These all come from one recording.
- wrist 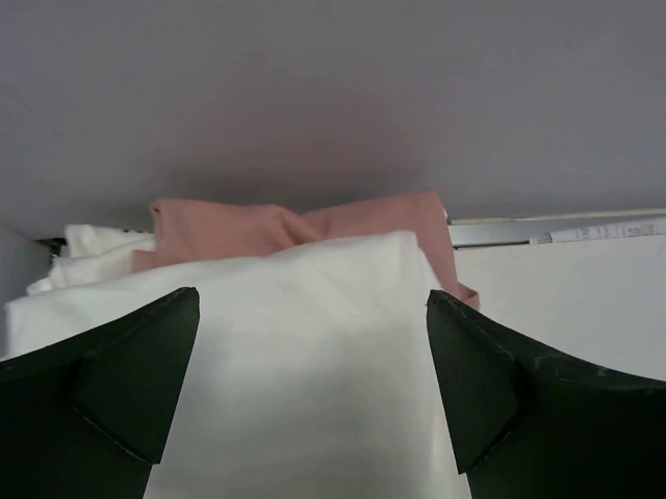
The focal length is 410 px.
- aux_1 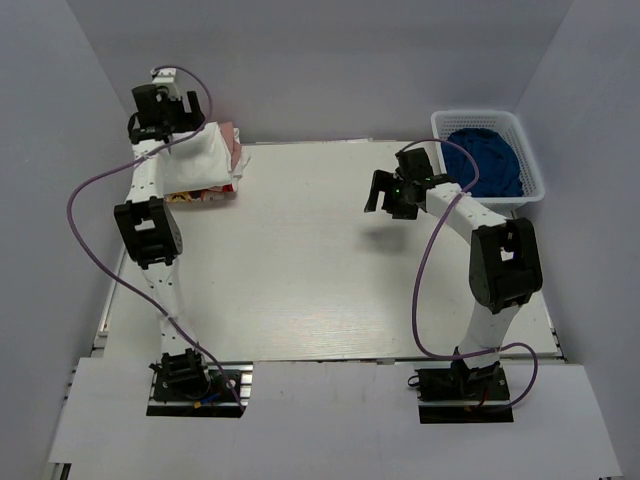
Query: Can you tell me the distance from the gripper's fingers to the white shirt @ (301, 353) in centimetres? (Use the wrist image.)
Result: 6.8 cm
